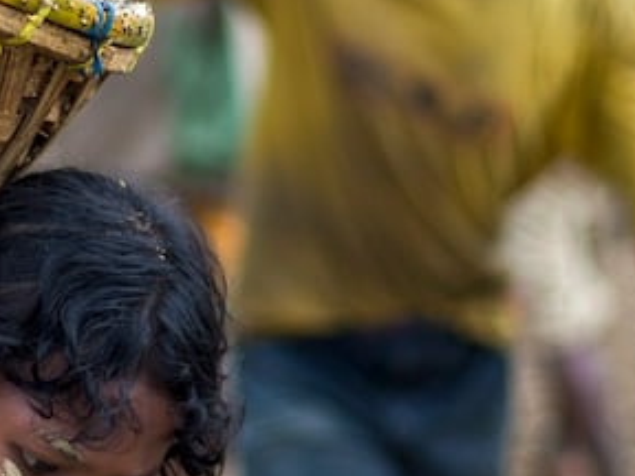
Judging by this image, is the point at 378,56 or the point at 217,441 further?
the point at 378,56

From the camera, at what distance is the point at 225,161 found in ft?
15.0

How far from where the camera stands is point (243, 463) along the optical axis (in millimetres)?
3101

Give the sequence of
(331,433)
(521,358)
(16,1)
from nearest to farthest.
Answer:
(16,1), (331,433), (521,358)

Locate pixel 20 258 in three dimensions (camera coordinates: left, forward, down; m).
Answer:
(0.27, 1.61, 0.02)

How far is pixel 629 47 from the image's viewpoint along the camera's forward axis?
3196 millimetres

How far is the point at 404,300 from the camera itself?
10.5ft

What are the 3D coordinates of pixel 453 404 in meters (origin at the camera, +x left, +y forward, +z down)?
(-0.24, 3.25, 0.30)

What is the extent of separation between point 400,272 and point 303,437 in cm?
36

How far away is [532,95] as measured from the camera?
3166 mm

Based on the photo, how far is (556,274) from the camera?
16.5 ft

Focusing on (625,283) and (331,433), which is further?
(625,283)

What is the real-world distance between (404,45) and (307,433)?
69 cm

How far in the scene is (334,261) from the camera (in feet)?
10.5

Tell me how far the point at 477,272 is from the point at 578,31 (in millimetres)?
455

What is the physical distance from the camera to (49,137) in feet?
5.44

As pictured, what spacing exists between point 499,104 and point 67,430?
1.67 meters

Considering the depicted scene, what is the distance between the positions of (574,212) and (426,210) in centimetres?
216

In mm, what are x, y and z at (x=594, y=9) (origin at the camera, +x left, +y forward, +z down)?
(-481, 3222, -401)

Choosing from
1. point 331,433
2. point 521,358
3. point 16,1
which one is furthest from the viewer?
point 521,358

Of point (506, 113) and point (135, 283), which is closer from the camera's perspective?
point (135, 283)

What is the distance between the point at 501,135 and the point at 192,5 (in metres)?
1.60

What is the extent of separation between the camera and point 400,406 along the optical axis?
10.5ft
